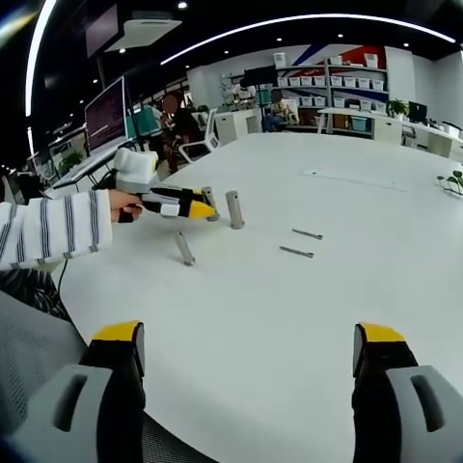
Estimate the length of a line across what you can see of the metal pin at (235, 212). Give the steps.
True size ~ 6.5 cm
Edge pixels: (232, 191), (238, 228)
Size in pixels = sqrt((238 - 232)**2 + (228 - 191)**2) = 37 px
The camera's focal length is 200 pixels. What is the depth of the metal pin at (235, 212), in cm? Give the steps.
Depth = focal length * true size / size in pixels = 200 * 6.5 / 37 = 35.1 cm
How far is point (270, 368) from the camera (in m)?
0.17
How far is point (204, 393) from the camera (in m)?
0.15
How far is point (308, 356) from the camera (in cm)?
16.7
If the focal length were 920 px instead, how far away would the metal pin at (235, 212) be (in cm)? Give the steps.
Depth = focal length * true size / size in pixels = 920 * 6.5 / 37 = 161.6 cm
